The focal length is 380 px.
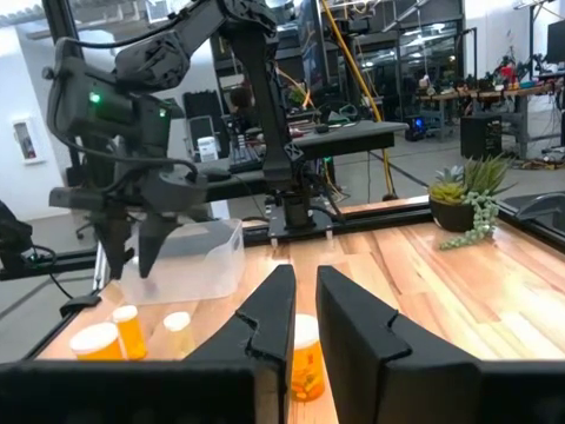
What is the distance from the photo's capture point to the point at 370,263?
0.618m

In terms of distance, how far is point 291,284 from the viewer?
9.1cm

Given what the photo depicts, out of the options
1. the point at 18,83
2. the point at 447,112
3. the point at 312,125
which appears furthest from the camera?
the point at 447,112

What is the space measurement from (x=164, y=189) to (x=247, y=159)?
2.874 feet

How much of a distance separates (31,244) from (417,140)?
4870 mm

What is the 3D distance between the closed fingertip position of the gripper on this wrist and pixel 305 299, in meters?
0.440

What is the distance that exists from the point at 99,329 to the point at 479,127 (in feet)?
15.048

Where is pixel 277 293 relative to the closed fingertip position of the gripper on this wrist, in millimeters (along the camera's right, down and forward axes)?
(-9, -1, -25)

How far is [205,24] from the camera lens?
1.680 feet

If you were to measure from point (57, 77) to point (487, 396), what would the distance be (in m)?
0.443

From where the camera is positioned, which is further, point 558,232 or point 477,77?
point 477,77

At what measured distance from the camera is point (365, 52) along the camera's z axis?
459.2 centimetres

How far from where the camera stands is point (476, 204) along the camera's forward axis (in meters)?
0.649

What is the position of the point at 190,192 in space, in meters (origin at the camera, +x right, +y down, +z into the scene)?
(-0.103, -0.022, 0.423)

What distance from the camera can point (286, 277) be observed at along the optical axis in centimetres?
9.6

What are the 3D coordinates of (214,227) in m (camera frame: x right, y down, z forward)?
(-0.122, 0.029, 0.682)

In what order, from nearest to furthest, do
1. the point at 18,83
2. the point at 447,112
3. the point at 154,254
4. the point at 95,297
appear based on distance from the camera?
1. the point at 154,254
2. the point at 95,297
3. the point at 18,83
4. the point at 447,112

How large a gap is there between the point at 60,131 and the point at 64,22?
46.1cm

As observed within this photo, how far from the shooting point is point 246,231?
819mm

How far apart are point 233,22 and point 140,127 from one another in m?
0.272

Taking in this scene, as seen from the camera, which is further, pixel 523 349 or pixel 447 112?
pixel 447 112

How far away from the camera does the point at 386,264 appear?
1.985 ft

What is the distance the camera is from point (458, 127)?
184.92 inches

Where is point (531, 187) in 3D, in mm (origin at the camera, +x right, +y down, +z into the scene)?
(2241, -217, 3458)

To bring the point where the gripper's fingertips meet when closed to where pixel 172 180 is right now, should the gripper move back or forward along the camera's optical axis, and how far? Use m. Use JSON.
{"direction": "forward", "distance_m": 0.312}

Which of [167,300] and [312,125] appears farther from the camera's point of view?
[312,125]

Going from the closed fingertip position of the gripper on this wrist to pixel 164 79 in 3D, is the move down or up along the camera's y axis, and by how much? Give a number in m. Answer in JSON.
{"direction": "up", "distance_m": 0.170}
